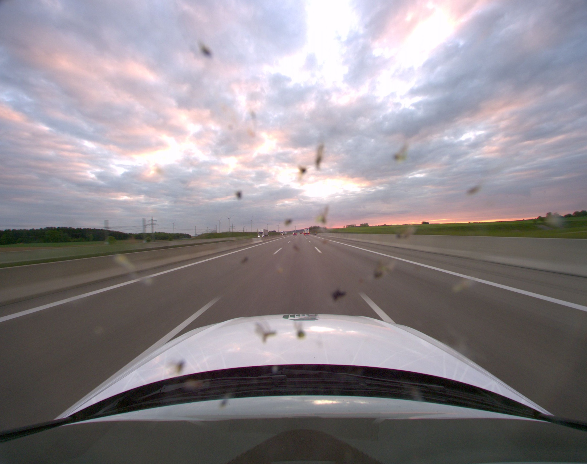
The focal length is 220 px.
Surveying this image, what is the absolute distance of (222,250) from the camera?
62.3ft

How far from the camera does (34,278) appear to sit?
573 centimetres

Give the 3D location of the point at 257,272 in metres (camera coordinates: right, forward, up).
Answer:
(-1.61, 8.78, -1.65)

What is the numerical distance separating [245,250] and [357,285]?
15.7 metres

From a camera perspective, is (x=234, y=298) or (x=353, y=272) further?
(x=353, y=272)

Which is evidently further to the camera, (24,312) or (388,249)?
(388,249)

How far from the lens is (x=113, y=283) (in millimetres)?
7256

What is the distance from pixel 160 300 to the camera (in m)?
5.24

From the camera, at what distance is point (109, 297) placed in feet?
18.4

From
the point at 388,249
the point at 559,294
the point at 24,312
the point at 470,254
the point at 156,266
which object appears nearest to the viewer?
the point at 24,312

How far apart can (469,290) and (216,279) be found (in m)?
7.45

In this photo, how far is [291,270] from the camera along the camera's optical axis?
9.03m

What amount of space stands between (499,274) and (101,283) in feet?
43.3

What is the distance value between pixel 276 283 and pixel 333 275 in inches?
83.9

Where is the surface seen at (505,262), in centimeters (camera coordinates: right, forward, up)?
(896, 949, -134)

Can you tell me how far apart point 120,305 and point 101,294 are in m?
1.74

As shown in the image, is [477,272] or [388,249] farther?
[388,249]

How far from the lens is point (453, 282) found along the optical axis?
6383 mm

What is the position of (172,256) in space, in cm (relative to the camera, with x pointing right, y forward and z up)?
(-676, 1185, -139)

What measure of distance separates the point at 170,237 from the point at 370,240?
63.5 m

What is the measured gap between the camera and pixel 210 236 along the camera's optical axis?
246ft

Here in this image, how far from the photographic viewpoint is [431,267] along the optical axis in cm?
904

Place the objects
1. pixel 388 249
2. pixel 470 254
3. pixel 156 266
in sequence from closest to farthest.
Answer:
pixel 156 266 → pixel 470 254 → pixel 388 249
